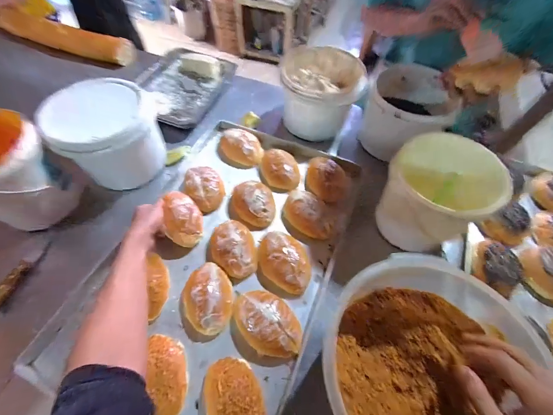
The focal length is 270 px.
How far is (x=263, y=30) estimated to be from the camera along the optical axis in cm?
230.4

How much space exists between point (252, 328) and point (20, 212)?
0.531 meters

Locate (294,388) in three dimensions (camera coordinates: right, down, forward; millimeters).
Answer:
(31, 310, 458)

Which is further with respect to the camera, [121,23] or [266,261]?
[121,23]

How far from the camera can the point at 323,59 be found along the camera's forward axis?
2.585ft

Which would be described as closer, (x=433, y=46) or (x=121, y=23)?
(x=433, y=46)

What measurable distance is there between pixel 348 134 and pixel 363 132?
0.044 metres

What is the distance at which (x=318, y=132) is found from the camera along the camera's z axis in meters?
0.787

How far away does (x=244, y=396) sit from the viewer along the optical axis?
1.379 feet

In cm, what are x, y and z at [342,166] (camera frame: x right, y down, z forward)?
(17.7, -10.9, 70.8)

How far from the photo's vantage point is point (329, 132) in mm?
808

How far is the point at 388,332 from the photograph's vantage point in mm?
397

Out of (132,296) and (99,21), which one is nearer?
(132,296)

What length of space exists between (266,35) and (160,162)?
2145 mm

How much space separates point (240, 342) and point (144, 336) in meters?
0.194

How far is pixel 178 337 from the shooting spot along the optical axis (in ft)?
1.696

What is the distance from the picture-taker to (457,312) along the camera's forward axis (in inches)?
14.93

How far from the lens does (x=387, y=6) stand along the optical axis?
2.437 ft

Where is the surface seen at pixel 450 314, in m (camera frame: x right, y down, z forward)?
(0.248, 0.152, 0.380)

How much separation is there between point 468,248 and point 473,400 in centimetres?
40.6

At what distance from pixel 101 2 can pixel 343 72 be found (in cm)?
132.4

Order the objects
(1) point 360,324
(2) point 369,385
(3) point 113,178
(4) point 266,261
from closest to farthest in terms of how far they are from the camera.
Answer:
(2) point 369,385 < (1) point 360,324 < (4) point 266,261 < (3) point 113,178

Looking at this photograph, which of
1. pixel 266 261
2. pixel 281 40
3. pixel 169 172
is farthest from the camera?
pixel 281 40
